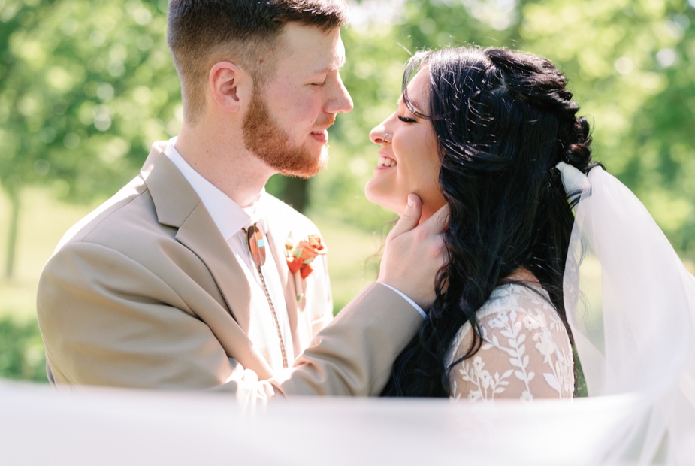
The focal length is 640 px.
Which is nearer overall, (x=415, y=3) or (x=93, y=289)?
(x=93, y=289)

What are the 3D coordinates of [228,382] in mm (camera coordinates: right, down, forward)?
(-428, 537, 2301)

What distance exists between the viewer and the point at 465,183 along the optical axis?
2.62 metres

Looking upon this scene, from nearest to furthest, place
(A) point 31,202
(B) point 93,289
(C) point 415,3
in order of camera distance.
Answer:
(B) point 93,289 → (C) point 415,3 → (A) point 31,202

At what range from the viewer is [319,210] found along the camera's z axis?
59.8ft

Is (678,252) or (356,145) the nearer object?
(356,145)

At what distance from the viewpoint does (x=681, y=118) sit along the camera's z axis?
27.9 feet

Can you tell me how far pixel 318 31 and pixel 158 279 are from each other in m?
1.48

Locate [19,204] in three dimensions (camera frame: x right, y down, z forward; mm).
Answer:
(-6778, -581, 13224)

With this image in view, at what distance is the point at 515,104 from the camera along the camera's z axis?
2630 millimetres

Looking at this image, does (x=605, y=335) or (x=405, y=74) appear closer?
(x=605, y=335)

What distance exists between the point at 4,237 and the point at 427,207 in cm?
1584

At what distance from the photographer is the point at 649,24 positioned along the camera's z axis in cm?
813

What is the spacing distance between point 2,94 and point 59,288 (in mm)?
7539

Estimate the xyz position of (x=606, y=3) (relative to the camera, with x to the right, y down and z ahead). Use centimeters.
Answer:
(326, -289, 798)

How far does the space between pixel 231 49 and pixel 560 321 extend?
76.0 inches

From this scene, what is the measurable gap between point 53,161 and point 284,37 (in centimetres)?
678

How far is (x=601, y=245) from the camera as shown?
2454 mm

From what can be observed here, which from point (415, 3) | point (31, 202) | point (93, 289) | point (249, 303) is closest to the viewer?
point (93, 289)

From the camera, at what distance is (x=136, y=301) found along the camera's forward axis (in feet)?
7.67

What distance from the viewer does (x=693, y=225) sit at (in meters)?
19.4

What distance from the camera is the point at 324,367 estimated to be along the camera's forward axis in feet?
7.60

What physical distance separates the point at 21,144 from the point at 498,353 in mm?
8040
